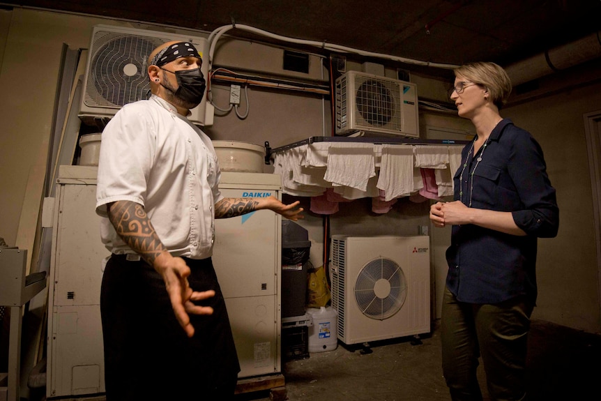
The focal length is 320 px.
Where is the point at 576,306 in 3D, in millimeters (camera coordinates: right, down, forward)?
(2563, 983, 2959)

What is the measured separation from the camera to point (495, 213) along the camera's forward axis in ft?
3.62

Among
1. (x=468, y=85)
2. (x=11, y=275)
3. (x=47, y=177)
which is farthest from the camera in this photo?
(x=47, y=177)

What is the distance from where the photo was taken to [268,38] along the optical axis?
276 centimetres

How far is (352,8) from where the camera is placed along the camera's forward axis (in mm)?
2393

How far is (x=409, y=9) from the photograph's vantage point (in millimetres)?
2400

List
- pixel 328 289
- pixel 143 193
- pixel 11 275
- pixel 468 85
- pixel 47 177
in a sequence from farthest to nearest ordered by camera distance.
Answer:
pixel 328 289
pixel 47 177
pixel 11 275
pixel 468 85
pixel 143 193

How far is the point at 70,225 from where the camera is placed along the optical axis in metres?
1.72

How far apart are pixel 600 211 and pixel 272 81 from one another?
313cm

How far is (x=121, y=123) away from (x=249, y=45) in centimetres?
217

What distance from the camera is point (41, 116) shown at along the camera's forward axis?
2240 millimetres

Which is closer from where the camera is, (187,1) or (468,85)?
(468,85)

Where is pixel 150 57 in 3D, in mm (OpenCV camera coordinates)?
(-561, -537, 1198)

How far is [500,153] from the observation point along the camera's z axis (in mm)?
1161

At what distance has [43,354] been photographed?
1.95m

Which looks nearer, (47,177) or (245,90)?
(47,177)

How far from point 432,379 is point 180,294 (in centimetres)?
210

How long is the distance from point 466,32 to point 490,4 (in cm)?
40

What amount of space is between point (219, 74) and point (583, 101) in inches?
131

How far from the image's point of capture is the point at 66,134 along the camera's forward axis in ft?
7.16

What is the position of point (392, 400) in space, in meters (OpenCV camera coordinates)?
(0.55, 1.19, 1.91)

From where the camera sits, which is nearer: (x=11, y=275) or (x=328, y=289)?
(x=11, y=275)

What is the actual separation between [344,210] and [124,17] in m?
2.41
